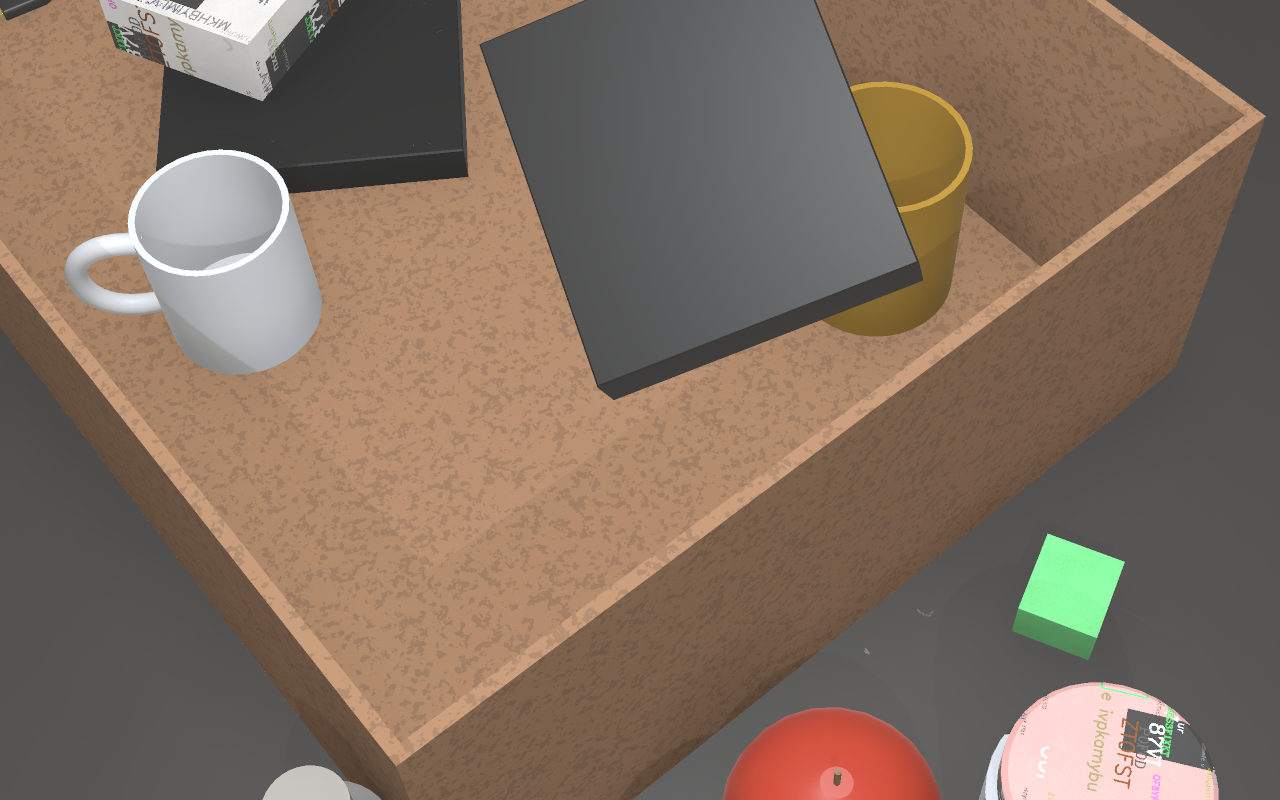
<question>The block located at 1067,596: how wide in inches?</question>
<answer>1.3</answer>
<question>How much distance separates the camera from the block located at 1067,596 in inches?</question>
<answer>29.4</answer>
